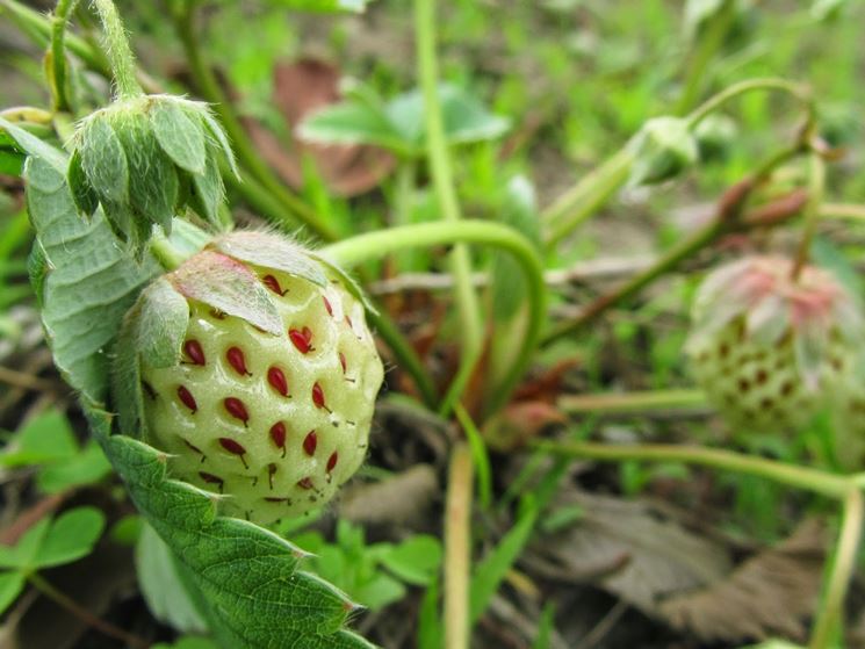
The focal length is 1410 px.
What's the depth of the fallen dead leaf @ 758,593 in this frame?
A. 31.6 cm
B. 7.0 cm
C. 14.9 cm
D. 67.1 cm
C
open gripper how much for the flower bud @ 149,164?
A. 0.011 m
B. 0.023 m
A
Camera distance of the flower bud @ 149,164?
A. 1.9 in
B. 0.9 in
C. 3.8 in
C
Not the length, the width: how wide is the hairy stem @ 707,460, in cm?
0.2 cm.
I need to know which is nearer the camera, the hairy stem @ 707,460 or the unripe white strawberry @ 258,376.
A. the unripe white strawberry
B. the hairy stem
A
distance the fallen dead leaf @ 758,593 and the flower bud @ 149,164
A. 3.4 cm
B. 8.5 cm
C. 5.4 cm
B
